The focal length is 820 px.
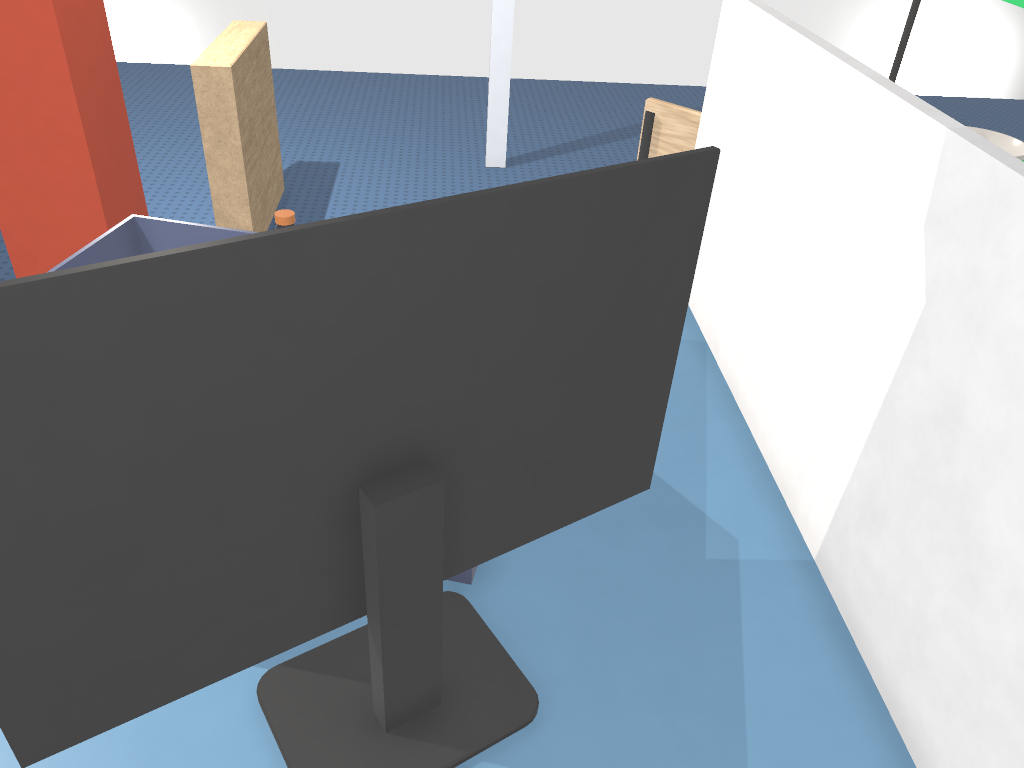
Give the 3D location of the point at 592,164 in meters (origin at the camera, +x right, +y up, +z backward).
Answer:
(0.403, 1.099, -4.090)

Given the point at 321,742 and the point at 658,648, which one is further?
the point at 658,648

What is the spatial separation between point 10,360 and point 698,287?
1.104 meters

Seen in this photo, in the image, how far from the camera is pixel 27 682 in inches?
19.87

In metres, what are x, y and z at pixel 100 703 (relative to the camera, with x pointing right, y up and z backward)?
(-0.276, -0.214, -0.547)

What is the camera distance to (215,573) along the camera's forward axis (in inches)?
21.42

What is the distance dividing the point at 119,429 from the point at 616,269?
35.2 cm

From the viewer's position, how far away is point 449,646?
78.9cm

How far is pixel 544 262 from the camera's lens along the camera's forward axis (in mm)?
565

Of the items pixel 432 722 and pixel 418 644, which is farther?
pixel 432 722

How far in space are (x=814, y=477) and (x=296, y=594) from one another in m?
0.600

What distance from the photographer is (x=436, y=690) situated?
72.2cm

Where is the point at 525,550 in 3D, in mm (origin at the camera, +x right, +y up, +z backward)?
(15, -186, -911)

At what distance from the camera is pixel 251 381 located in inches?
19.00

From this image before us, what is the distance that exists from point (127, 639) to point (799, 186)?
0.839 meters

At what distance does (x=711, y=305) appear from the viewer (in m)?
1.279

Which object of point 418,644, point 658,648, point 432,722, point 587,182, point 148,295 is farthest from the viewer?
point 658,648

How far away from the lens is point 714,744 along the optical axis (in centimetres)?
73.2

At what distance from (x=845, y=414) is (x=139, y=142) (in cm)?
397.8

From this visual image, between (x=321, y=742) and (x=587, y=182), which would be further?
(x=321, y=742)

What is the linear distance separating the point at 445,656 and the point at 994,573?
474mm

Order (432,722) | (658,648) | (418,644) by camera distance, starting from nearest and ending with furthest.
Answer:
(418,644), (432,722), (658,648)

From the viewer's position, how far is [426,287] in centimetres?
51.9
